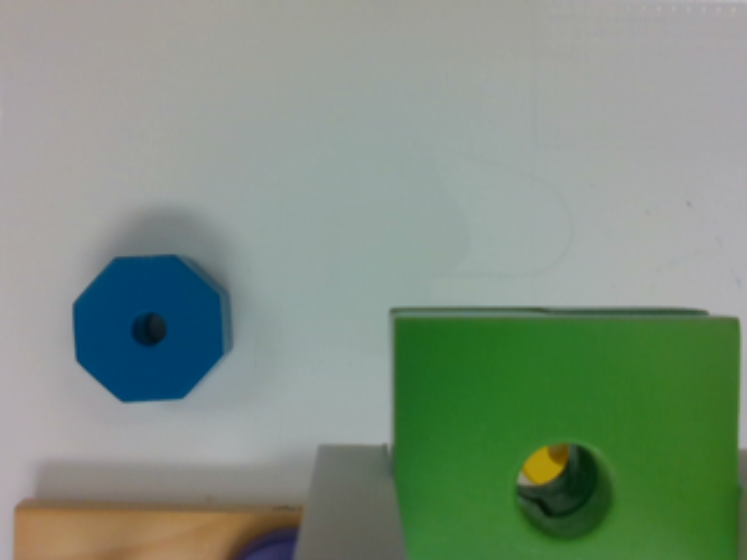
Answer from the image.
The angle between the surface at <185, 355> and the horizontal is 2°.
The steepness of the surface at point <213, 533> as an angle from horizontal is 1°.
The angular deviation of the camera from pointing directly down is 2°.
